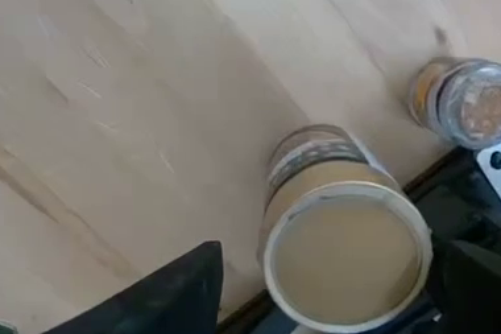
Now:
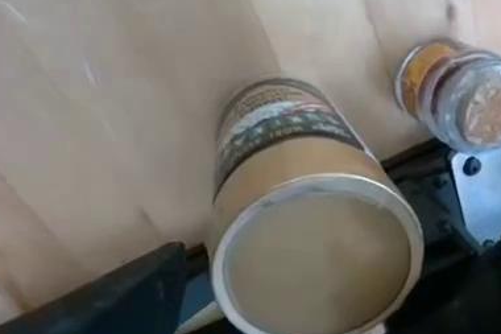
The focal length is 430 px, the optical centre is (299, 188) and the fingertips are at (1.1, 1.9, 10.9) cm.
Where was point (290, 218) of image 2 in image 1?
[312, 224]
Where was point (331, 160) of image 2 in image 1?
[336, 174]
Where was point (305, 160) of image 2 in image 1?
[315, 179]
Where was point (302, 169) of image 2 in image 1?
[312, 185]
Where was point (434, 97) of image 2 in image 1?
[437, 108]
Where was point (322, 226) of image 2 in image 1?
[338, 225]
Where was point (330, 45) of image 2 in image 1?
[342, 89]
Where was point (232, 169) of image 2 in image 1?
[270, 200]
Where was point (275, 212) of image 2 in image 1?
[300, 222]
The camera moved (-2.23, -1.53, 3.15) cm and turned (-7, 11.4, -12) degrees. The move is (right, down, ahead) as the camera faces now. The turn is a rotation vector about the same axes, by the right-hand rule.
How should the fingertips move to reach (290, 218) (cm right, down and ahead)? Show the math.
In image 1: (312, 224)
Lens distortion: small
With the camera's turn undone = (312, 224) rotated by (7, -11.4, 12) degrees = (224, 165)
Parallax in x = 224 - 290 = -66 px
Pixels from centre = 224 - 299 = -75 px
Depth = (focal length × move right - pixels from centre × move ahead) / parallax = (430 × (-2.23) - (-75) × 3.15) / (-66) = (-958.9 - (-236.25)) / (-66) = -722.65 / (-66) = 10.9 cm
Right of the camera = (x - centre x) × depth / focal length = (290 - 299) × 10.9 / 430 = -0.2 cm
Down from the camera = (y - centre y) × depth / focal length = (218 - 188) × 10.9 / 430 = 0.8 cm
Offset = (right, down, depth) - fingertips = (-0.2, 0.8, 10.9) - (1.1, 1.9, 10.9) = (-1.3, -1.1, 0.0) cm
Between the fingers? yes
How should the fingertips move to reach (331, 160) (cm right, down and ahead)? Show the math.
In image 1: (336, 174)
Lens distortion: small
With the camera's turn undone = (336, 174) rotated by (7, -11.4, 12) degrees = (258, 120)
Parallax in x = 258 - 331 = -73 px
Pixels from centre = 258 - 299 = -41 px
Depth = (focal length × move right - pixels from centre × move ahead) / parallax = (430 × (-2.23) - (-41) × 3.15) / (-73) = (-958.9 - (-129.15)) / (-73) = -829.75 / (-73) = 11.4 cm
Right of the camera = (x - centre x) × depth / focal length = (331 - 299) × 11.4 / 430 = 0.8 cm
Down from the camera = (y - centre y) × depth / focal length = (160 - 188) × 11.4 / 430 = -0.7 cm
Offset = (right, down, depth) - fingertips = (0.8, -0.7, 11.4) - (1.1, 1.9, 10.9) = (-0.3, -2.6, 0.5) cm
Between the fingers? no
